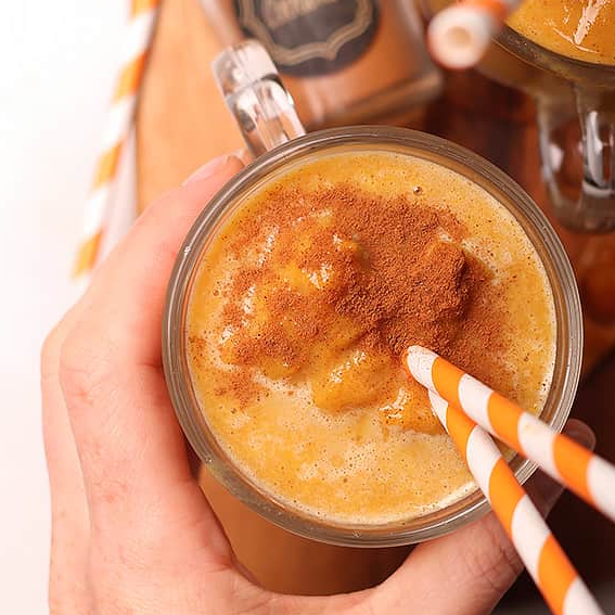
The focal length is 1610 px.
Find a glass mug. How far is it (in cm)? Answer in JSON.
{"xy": [291, 153], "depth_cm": 32.9}
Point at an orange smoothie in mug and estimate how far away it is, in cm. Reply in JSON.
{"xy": [356, 323], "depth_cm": 31.9}
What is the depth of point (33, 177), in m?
0.444
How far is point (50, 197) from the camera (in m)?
0.444
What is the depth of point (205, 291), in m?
0.330
